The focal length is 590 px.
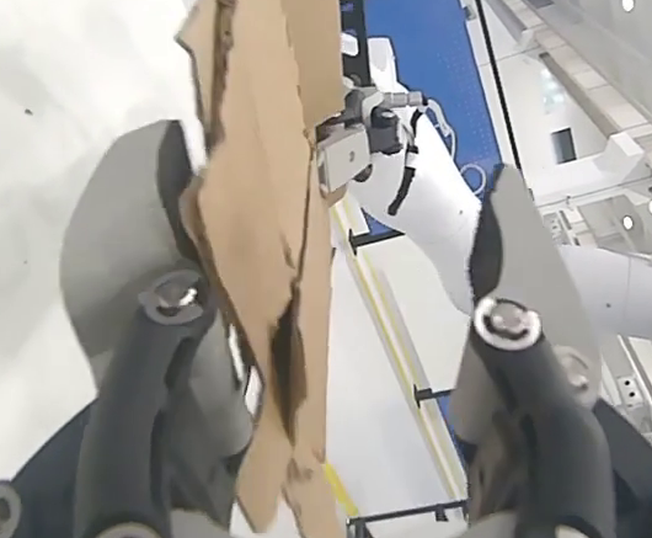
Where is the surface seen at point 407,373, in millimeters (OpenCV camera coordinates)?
(554, 698, 4102)

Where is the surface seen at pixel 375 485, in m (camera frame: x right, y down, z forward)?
(0.243, 1.037, 3.002)

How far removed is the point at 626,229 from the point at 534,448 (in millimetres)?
7123

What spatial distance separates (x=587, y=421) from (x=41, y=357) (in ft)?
1.184

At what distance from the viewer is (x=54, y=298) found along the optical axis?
38.9 centimetres

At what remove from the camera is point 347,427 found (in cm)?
285.2

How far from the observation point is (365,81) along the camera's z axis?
372 mm

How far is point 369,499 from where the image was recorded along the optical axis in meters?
2.853

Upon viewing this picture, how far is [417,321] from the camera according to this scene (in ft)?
13.677

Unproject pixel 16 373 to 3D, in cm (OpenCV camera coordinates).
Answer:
(-17.6, 5.9, 35.0)

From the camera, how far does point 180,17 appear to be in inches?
25.97

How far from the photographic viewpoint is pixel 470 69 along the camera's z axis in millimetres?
2890

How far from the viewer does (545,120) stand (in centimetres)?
675.7

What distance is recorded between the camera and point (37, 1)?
417 millimetres

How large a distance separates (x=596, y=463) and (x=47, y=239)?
38.8 centimetres
